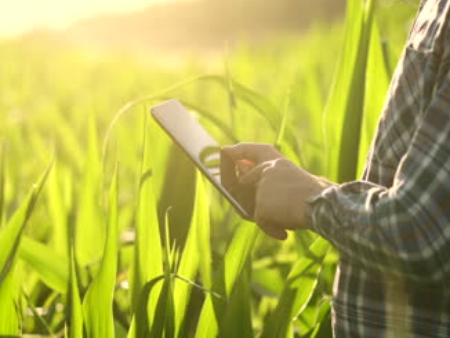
How far into the scene is the tablet, counting from the camera (m)? around 1.68 m
From this vantage point, how far off is the spot at (341, 220) (m)? around 1.41 m
The spot at (362, 138) or the spot at (391, 207), which one's closer? the spot at (391, 207)
Distance, the tablet at (204, 155) to the spot at (362, 138) (m)? around 0.48 m
What's the z-distance of the spot at (329, 218) from the camera (m)? around 1.43 m
How distant is the spot at (341, 220) from the spot at (329, 218) (m)? around 0.02 m
